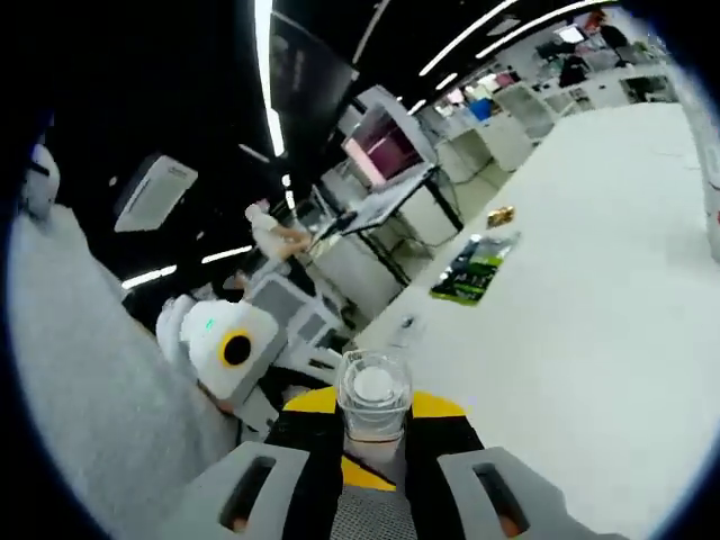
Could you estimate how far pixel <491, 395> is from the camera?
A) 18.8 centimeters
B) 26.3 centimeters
A)

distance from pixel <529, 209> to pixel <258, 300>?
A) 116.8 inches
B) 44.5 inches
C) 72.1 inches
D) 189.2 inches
B)

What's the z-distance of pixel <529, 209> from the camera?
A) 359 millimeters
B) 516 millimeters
A)

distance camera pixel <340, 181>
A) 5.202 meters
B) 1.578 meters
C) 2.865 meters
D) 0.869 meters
A)

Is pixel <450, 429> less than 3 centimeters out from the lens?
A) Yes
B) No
B)

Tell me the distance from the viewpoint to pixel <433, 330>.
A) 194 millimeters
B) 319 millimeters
B)

